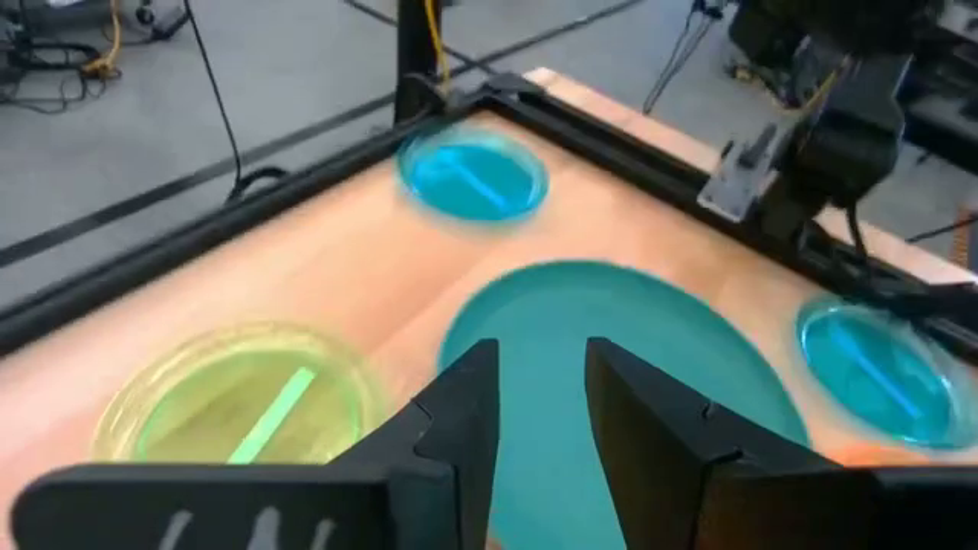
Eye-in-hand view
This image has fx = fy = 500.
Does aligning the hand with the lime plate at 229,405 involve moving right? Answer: no
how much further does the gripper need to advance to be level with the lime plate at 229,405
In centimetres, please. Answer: That'd be 16.4 centimetres.
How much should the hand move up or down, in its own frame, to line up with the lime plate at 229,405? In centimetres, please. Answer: Move 12.3 centimetres down.
